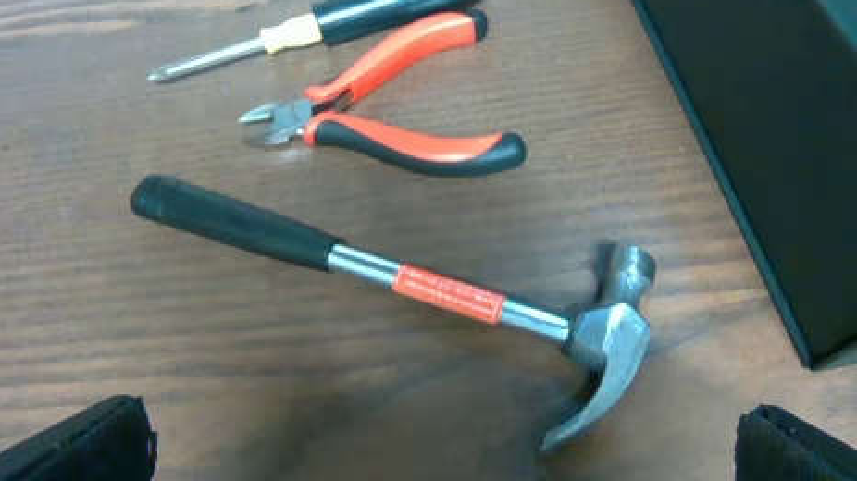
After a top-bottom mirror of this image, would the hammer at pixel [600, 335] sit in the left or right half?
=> right
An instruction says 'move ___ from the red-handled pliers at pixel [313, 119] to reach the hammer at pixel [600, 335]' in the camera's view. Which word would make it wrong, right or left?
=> left
